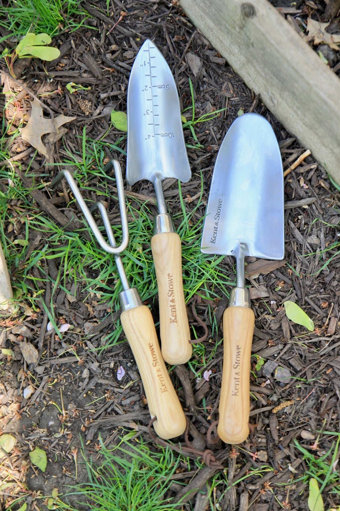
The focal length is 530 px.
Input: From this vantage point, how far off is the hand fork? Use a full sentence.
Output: As far as I can tell, the hand fork is 20 in from the camera.
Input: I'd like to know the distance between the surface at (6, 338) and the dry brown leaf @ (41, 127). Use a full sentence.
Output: The actual distance between the surface at (6, 338) and the dry brown leaf @ (41, 127) is close to 9 in.
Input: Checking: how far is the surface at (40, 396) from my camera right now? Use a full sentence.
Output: The distance from the camera to the surface at (40, 396) is 22 in.
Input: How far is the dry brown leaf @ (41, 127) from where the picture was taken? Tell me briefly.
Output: The dry brown leaf @ (41, 127) sits 23 in from the camera.
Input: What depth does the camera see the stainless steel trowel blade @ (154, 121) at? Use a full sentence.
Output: The depth of the stainless steel trowel blade @ (154, 121) is 22 in.
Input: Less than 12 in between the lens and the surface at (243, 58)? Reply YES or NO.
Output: NO
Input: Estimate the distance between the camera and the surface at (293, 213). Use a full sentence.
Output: As far as I can tell, the surface at (293, 213) is 22 in from the camera.
